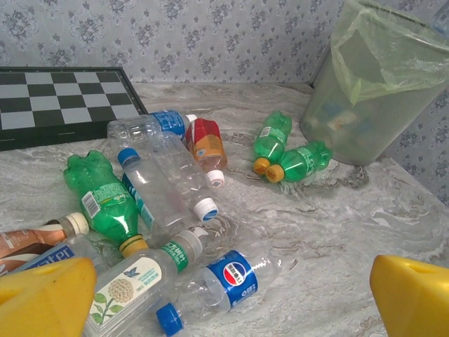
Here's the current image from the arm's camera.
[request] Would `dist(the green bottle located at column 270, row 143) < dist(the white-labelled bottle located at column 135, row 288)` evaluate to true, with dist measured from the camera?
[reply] no
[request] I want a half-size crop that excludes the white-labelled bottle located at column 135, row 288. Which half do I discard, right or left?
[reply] left
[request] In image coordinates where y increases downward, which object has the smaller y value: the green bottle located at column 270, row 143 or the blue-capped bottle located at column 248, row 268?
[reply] the green bottle
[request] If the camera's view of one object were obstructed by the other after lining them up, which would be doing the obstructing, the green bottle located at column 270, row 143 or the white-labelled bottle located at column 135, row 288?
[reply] the white-labelled bottle
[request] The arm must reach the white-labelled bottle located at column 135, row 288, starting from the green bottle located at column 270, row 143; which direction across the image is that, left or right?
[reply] left
